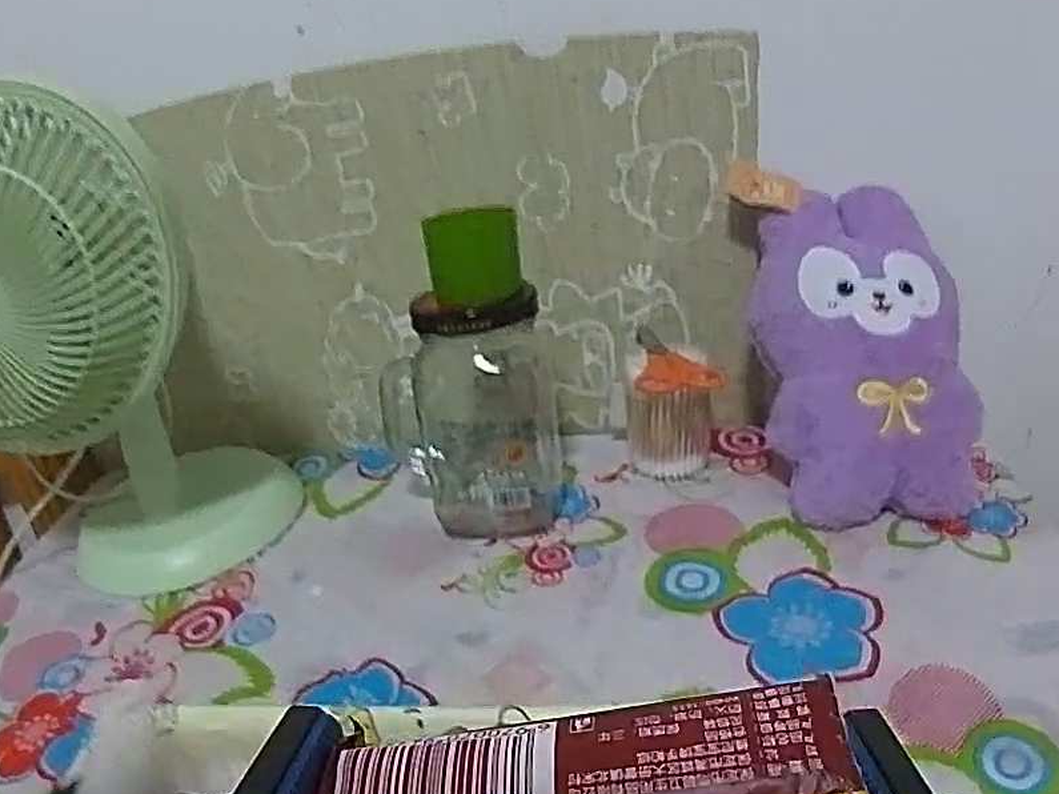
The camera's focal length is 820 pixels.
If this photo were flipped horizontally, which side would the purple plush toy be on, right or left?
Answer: left
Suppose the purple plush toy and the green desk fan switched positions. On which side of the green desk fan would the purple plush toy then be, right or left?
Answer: left
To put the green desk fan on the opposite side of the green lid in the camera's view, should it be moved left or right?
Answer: right
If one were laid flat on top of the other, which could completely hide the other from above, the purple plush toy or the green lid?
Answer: the purple plush toy
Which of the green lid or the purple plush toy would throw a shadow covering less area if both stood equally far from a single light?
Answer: the green lid
